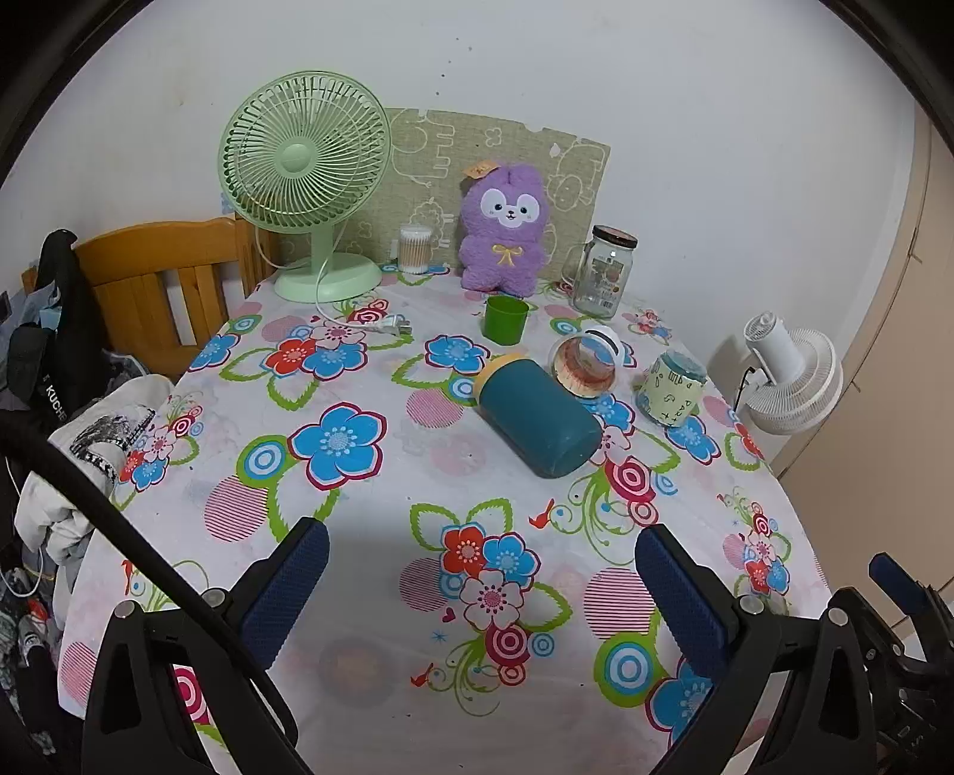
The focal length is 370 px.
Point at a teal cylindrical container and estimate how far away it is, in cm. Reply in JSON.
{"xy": [548, 426], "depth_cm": 28.3}
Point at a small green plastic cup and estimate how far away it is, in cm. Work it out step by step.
Pixel: (505, 316)
Opposite edges: (485, 314), (524, 325)
Apparent span = sqrt((524 - 485)^2 + (325 - 314)^2) = 41 px
True span: about 4.9 cm
Distance from the camera = focal length * true span / apparent span = 370 * 4.9 / 41 = 44.2 cm
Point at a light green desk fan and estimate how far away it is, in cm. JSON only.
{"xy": [306, 149], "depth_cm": 29.4}
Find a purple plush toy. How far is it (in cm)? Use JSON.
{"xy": [505, 211], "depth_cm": 49.8}
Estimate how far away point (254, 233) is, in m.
0.49
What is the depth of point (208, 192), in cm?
44.0
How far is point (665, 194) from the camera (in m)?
0.55
